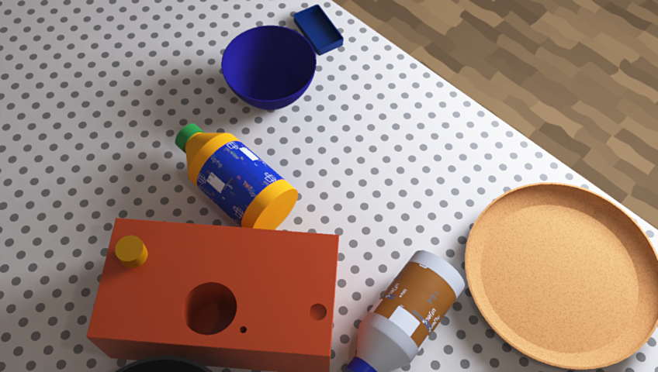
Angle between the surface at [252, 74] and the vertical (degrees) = 35
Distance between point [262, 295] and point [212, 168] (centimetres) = 14.7
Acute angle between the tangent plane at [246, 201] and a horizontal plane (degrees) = 34
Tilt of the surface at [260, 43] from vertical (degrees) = 23
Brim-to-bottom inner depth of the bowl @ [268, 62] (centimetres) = 5.3
